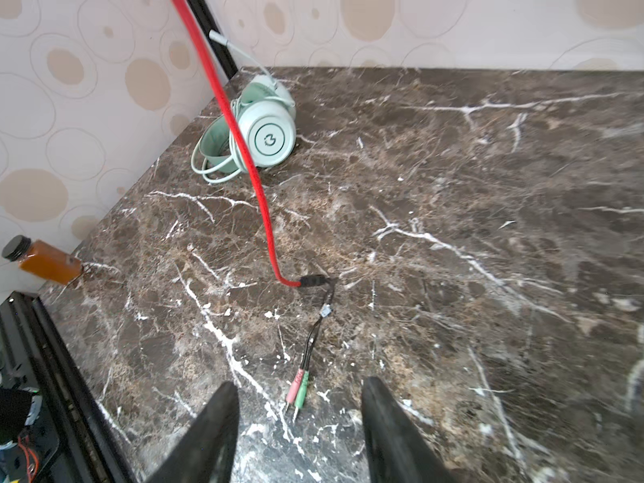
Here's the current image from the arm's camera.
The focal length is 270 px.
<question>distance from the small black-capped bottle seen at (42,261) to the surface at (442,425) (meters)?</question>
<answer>0.637 meters</answer>
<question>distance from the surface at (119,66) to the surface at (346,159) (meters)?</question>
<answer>0.559 meters</answer>
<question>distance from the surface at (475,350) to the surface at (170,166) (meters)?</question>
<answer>0.643 meters</answer>
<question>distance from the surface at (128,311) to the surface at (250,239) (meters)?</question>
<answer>0.229 meters</answer>
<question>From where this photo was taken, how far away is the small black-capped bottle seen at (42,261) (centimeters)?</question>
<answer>43.7 centimeters</answer>
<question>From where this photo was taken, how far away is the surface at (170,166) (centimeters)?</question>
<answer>59.3 centimeters</answer>
